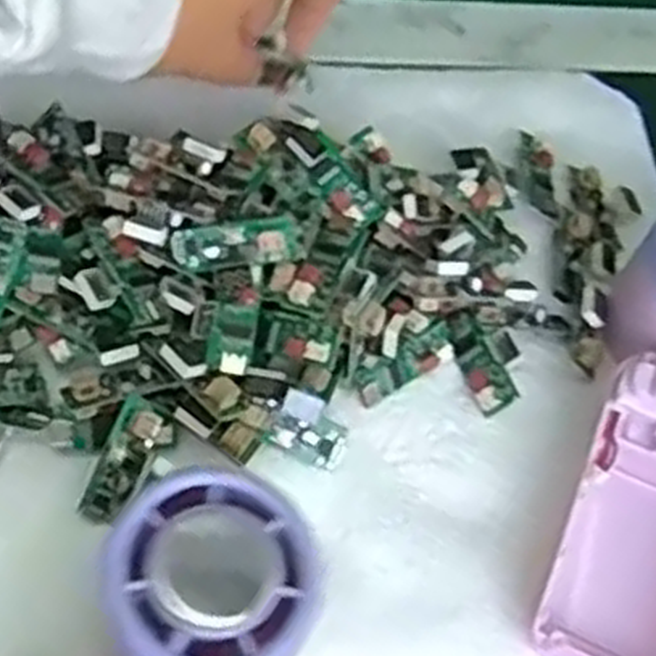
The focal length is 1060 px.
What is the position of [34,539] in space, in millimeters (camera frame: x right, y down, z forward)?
(-90, 65, 320)

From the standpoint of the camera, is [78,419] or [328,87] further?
[328,87]

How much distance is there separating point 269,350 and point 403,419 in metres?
0.053

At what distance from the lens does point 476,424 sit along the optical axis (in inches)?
14.28

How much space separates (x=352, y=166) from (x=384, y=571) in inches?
5.54

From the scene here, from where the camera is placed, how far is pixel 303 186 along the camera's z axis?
0.368m

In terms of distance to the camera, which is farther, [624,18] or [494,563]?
[624,18]

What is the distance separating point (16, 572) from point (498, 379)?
16.9 cm

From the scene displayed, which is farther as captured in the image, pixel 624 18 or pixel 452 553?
pixel 624 18

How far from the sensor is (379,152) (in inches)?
15.37

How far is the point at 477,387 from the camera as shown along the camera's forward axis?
36.4 cm

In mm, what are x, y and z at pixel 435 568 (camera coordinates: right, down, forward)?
(33, 75, 337)

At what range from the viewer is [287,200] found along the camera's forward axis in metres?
0.366

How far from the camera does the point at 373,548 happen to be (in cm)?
33.7

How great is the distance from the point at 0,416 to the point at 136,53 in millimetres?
121

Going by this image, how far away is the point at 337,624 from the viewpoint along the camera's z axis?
0.323m

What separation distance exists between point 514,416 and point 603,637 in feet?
0.262

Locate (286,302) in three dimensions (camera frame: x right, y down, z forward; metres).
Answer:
(-0.014, -0.008, 0.342)

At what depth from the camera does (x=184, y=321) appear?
34.8 centimetres

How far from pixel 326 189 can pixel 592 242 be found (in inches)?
4.19

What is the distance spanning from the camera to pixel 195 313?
346mm

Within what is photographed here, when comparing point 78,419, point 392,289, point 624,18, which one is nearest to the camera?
point 78,419

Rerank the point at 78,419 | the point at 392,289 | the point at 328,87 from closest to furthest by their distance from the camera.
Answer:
the point at 78,419 → the point at 392,289 → the point at 328,87
